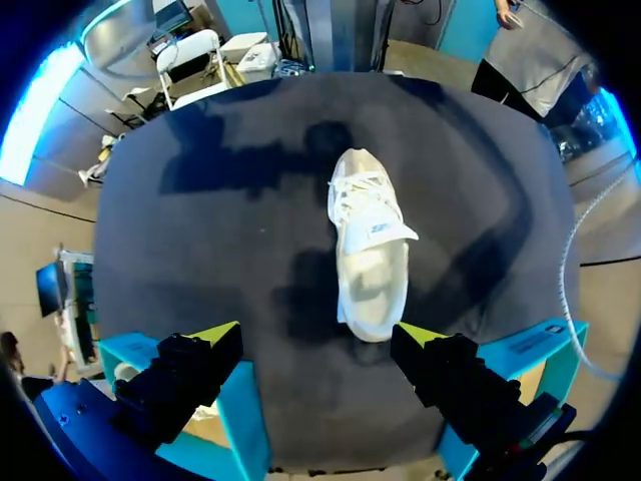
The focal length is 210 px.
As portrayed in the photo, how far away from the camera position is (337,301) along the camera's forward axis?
337 millimetres

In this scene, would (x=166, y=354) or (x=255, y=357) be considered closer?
(x=166, y=354)

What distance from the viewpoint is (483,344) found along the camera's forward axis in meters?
0.296

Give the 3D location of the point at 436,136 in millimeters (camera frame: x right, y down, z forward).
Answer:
(248, -229, 354)

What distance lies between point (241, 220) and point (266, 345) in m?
0.228

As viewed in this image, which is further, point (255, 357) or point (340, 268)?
point (255, 357)

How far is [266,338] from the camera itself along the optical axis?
1.116ft

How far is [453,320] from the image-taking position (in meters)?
0.313

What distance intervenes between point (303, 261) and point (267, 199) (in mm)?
127

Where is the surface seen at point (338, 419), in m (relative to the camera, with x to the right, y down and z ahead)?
(0.038, 0.338, 0.309)

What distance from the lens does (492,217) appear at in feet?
1.066

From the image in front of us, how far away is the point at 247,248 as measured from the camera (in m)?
0.360

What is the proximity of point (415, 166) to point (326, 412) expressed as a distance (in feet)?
1.632

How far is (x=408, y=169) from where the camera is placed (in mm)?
351

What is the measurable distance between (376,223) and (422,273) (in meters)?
0.186

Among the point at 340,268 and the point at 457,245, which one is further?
the point at 457,245

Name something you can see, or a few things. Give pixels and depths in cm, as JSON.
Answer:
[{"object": "white shoe", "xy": [370, 256], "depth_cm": 24.1}]

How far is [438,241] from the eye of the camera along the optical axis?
33.2 centimetres
